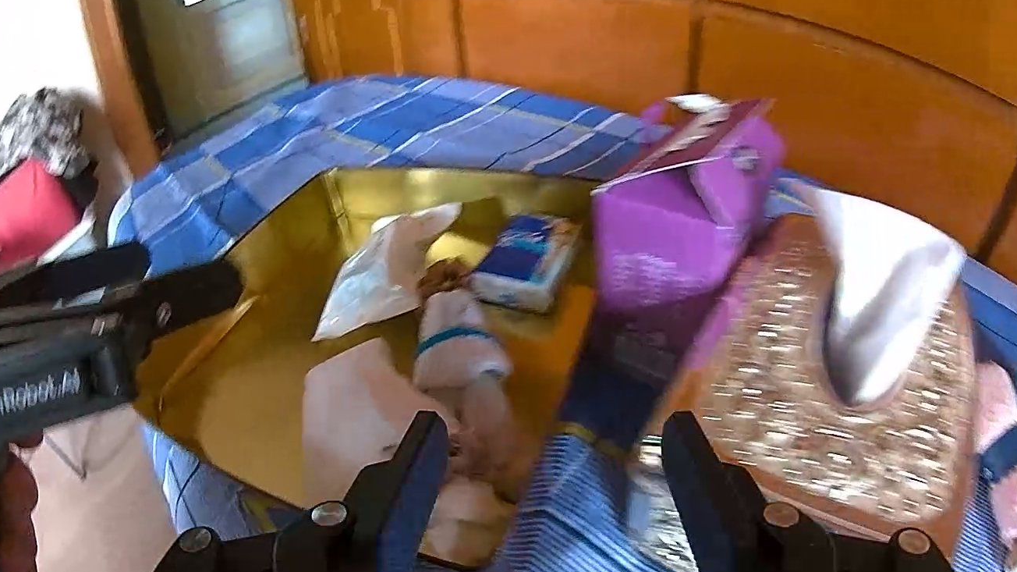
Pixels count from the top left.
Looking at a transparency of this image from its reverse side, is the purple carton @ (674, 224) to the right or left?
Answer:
Left
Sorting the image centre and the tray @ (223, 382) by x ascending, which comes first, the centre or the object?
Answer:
The object
